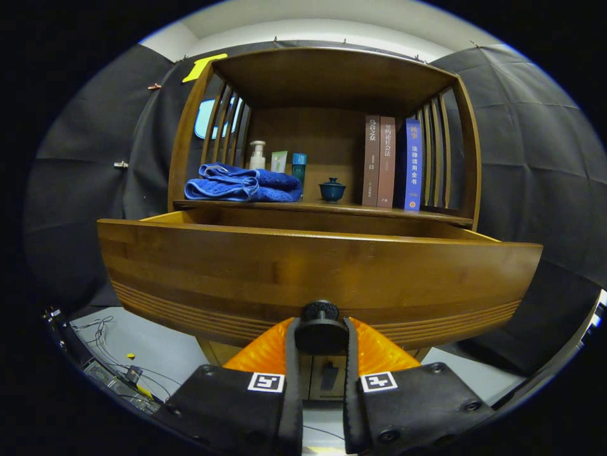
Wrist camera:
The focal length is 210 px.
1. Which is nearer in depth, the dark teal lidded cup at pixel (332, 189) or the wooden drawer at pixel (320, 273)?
the wooden drawer
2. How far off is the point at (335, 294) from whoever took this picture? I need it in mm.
142mm
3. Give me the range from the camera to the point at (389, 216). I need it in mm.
288mm
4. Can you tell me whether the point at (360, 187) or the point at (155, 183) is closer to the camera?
the point at (360, 187)
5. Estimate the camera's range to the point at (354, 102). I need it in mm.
522mm
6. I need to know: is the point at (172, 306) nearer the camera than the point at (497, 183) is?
yes
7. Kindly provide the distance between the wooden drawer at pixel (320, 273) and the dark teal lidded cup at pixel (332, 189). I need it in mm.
408mm
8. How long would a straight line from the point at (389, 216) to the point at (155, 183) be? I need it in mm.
1239mm
